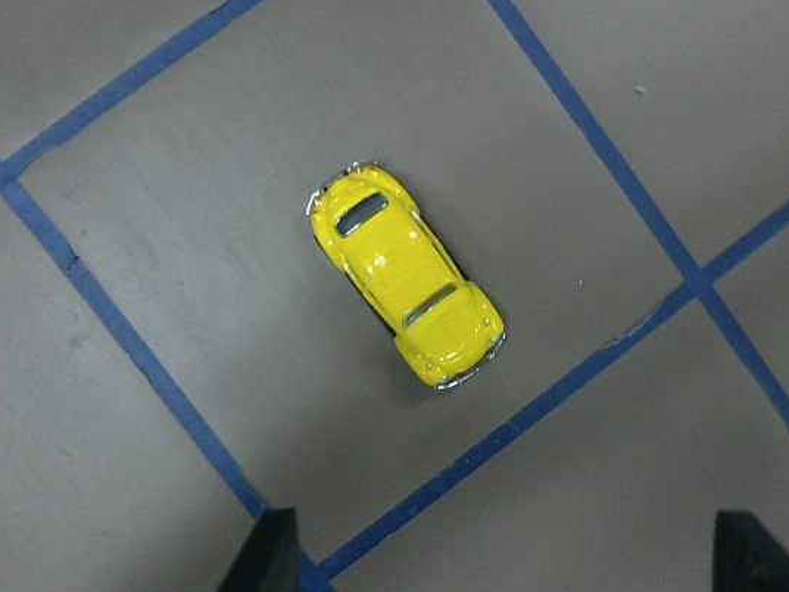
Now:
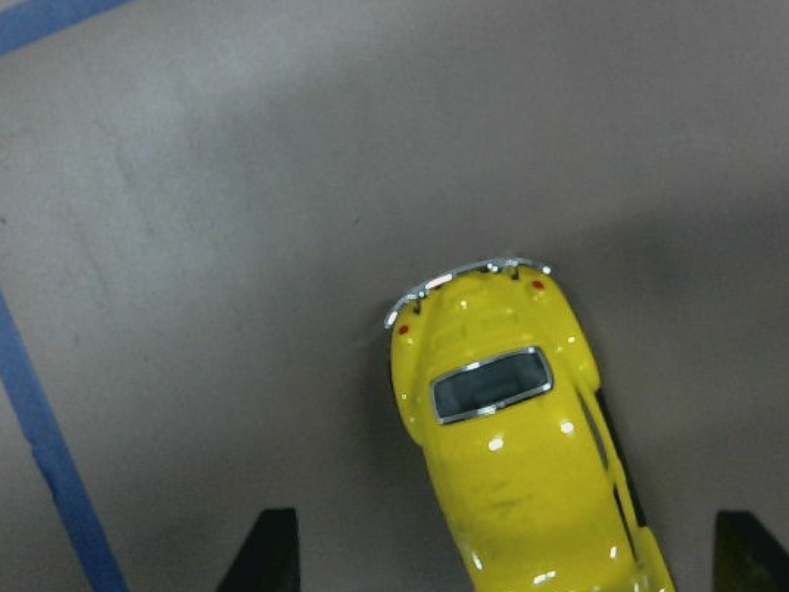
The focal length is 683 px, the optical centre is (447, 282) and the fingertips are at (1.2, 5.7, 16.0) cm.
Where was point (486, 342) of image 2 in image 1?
[353, 198]
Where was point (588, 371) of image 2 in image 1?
[405, 197]
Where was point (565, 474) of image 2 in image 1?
[406, 237]
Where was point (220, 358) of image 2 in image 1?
[224, 269]
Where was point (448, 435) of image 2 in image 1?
[347, 240]
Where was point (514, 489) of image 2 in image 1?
[384, 250]
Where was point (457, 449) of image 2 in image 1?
[353, 244]
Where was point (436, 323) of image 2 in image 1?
[329, 201]
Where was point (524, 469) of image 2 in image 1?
[386, 241]
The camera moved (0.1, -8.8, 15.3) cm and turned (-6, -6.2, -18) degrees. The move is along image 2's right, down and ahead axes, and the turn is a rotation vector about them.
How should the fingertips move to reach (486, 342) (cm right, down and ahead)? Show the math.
Match in image 1: (353, 198)
Lens distortion: small
Corrected for the turn = (353, 198) rotated by (6, 6.2, 18) degrees = (467, 112)
Disparity in y = 112 - 342 = -230 px
Pixels from centre = 112 - 282 = -170 px
Depth = (focal length * move down - pixels from centre * move ahead) / disparity = (683 * (-8.8) - (-170) * 15.3) / (-230) = (-6010.4 - (-2601)) / (-230) = -3409.4 / (-230) = 14.8 cm
Right of the camera = (x - centre x) * depth / focal length = (486 - 447) * 14.8 / 683 = 0.8 cm
Down from the camera = (y - centre y) * depth / focal length = (342 - 282) * 14.8 / 683 = 1.3 cm
Offset = (right, down, depth) - fingertips = (0.8, 1.3, 14.8) - (1.2, 5.7, 16.0) = (-0.4, -4.4, -1.2) cm
Between the fingers? no
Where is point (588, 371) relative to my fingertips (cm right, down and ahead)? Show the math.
Match in image 1: (405, 197)
Lens distortion: small
Corrected for the turn = (405, 197) rotated by (6, 6.2, 18) degrees = (518, 127)
Disparity in y = 127 - 371 = -244 px
Pixels from centre = 127 - 282 = -155 px
Depth = (focal length * move down - pixels from centre * move ahead) / disparity = (683 * (-8.8) - (-155) * 15.3) / (-244) = (-6010.4 - (-2371.5)) / (-244) = -3638.9 / (-244) = 14.9 cm
Right of the camera = (x - centre x) * depth / focal length = (588 - 447) * 14.9 / 683 = 3.1 cm
Down from the camera = (y - centre y) * depth / focal length = (371 - 282) * 14.9 / 683 = 1.9 cm
Offset = (right, down, depth) - fingertips = (3.1, 1.9, 14.9) - (1.2, 5.7, 16.0) = (1.9, -3.8, -1.1) cm
Between the fingers? no
